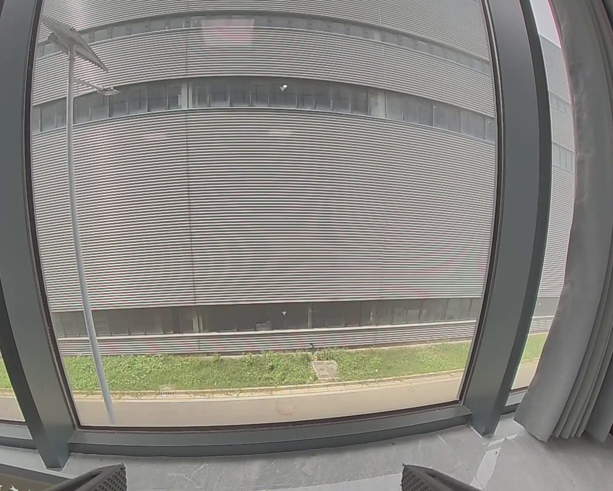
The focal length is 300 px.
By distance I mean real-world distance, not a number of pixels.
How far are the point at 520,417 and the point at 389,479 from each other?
593 mm

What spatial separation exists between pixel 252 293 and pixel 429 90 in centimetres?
79.2

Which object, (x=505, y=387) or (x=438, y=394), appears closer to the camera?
(x=505, y=387)

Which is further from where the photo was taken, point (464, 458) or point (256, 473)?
point (464, 458)

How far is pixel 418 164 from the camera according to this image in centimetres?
86.5

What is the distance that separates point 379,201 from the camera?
2.770ft

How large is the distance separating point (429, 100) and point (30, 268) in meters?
1.218

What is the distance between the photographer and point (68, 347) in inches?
25.87

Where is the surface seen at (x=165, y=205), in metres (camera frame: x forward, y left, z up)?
(0.705, 0.349, 0.114)

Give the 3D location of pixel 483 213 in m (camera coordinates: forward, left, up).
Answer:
(0.939, -0.579, 0.127)

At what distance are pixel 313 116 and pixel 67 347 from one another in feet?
3.127

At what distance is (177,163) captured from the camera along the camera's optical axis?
704 mm

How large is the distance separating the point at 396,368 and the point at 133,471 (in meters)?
0.896

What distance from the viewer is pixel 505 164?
2.992 ft

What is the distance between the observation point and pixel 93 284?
0.670 m

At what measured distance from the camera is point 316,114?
2.561ft

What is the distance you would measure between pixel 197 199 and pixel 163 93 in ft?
0.961

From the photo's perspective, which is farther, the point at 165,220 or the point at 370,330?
the point at 370,330

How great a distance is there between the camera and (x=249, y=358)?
793mm

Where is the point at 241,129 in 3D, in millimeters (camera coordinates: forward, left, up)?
(738, 154, 298)

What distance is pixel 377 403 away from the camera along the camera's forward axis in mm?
915
